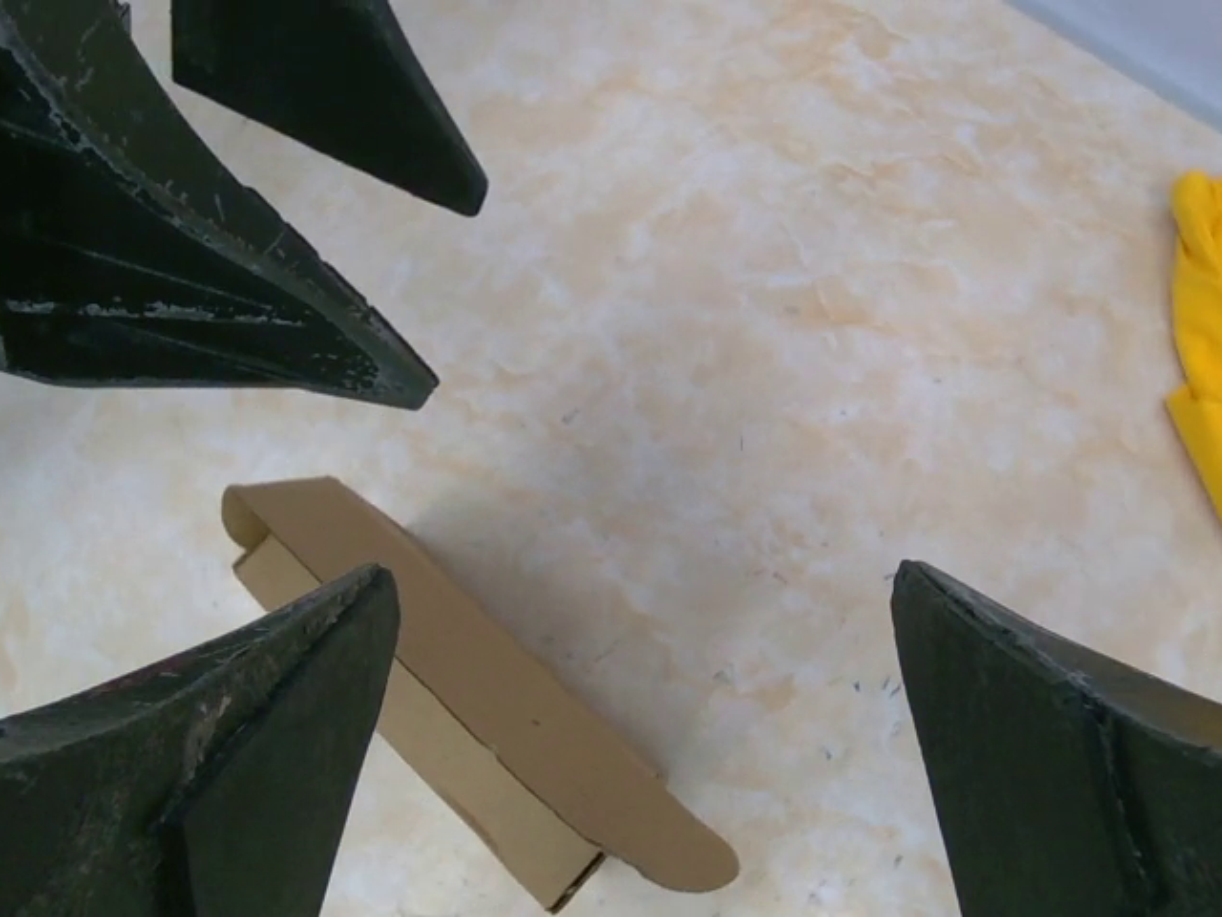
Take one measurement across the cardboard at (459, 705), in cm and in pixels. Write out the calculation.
Physical span ≈ 5.4 cm
Edges: (405, 759), (518, 647)
Apparent span = √((518 - 405)² + (759 - 647)²) = 159 px
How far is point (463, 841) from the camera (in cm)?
37.2
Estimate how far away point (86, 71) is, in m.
0.11
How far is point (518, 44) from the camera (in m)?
0.52
